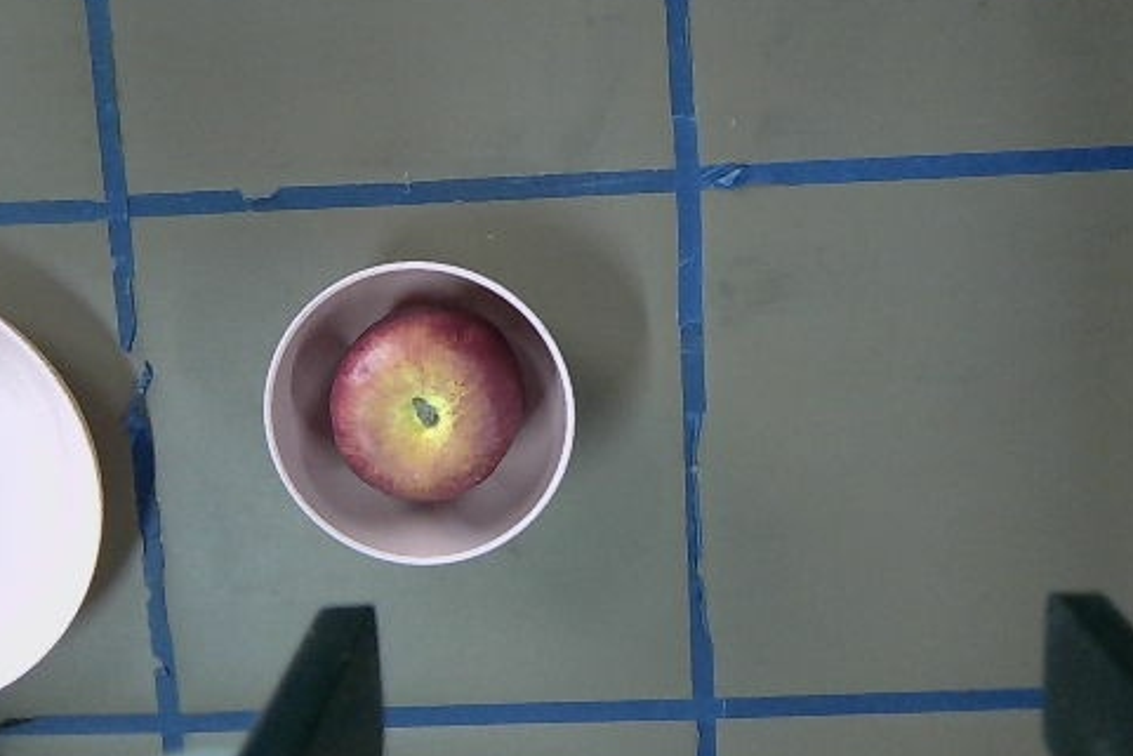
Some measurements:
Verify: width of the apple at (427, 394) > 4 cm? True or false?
true

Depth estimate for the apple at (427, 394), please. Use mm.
Around 405 mm.

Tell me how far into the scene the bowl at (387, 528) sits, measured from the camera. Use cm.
43.5 cm or so.

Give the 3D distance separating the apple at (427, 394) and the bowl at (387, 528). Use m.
I get 0.069 m.

